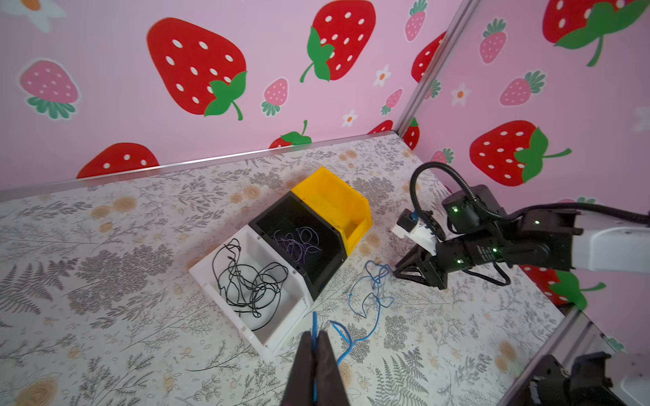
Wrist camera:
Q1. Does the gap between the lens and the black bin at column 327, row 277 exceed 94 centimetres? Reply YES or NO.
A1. NO

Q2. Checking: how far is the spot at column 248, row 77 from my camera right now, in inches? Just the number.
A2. 20.5

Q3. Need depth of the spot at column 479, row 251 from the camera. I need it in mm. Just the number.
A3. 384

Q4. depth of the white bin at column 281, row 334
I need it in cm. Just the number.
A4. 37.6

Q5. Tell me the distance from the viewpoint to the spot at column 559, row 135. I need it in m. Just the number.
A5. 0.553

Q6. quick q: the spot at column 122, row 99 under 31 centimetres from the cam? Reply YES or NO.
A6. NO

